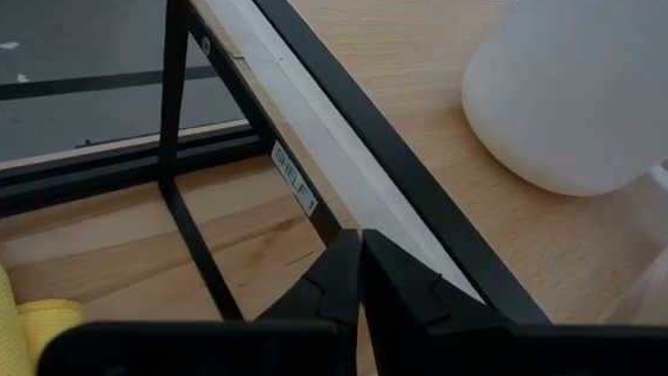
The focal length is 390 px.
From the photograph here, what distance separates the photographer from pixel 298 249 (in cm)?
27.6

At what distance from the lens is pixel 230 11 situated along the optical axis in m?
0.147

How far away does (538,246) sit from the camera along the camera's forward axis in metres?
0.155

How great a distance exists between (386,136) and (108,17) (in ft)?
6.145

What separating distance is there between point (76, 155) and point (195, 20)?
0.520ft

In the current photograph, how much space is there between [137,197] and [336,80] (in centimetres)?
17.9

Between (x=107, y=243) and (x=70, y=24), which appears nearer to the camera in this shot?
(x=107, y=243)

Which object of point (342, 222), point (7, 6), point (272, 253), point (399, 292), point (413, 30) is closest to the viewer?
point (399, 292)

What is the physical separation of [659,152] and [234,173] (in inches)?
9.87

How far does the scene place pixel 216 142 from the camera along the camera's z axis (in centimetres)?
29.1

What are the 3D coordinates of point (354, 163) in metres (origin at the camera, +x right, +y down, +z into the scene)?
(0.007, -0.008, 0.125)

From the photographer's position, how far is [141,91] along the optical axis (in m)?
1.434

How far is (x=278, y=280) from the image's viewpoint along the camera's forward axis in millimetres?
257

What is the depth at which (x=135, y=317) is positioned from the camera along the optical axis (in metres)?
0.214

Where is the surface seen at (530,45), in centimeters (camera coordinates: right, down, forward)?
(7.6, -5.5, 14.7)

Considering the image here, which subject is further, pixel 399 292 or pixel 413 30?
pixel 413 30

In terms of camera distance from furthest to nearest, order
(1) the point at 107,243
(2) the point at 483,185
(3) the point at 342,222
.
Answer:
(1) the point at 107,243 > (2) the point at 483,185 > (3) the point at 342,222

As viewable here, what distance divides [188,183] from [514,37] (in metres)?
0.223

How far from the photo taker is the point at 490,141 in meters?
0.172

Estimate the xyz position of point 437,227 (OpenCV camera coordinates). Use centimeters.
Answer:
(3.2, 1.2, 12.1)

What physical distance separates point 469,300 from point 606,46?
11.5 cm

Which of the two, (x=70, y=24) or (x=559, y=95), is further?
(x=70, y=24)

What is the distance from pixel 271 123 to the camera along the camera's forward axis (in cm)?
12.4
